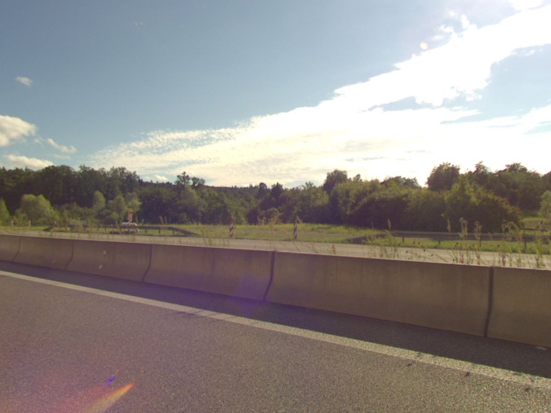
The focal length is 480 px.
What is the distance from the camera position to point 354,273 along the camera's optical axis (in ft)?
23.3

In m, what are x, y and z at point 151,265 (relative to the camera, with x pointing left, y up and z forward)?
(2.66, -1.23, 10.30)

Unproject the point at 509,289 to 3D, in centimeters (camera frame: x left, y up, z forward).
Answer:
(-276, -94, 570)

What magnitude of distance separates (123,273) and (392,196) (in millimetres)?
40909

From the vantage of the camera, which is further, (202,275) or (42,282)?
(42,282)

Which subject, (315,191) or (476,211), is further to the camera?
(315,191)

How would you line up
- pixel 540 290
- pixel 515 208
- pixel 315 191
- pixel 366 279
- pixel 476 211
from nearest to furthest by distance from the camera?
pixel 540 290
pixel 366 279
pixel 476 211
pixel 515 208
pixel 315 191

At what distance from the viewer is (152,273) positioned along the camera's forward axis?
399 inches

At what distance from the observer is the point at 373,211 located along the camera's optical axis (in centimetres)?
4679

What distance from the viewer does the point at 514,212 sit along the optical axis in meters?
36.7

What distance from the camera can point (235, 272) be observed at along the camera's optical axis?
28.4 ft

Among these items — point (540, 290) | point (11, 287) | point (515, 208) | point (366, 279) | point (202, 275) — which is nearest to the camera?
point (540, 290)

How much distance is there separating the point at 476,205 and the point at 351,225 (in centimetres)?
2107

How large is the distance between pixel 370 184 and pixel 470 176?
19.7 m

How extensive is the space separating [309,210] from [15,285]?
60041 millimetres

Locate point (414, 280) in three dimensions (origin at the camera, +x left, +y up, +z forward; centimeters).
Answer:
(-187, -97, 648)

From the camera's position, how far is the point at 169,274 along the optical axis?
976 cm

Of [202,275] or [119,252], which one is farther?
[119,252]

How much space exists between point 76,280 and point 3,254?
20.8 feet

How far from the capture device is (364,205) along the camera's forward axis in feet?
161

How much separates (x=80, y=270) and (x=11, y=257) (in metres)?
4.71

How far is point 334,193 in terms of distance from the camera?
59.2m

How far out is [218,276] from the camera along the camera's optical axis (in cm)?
891
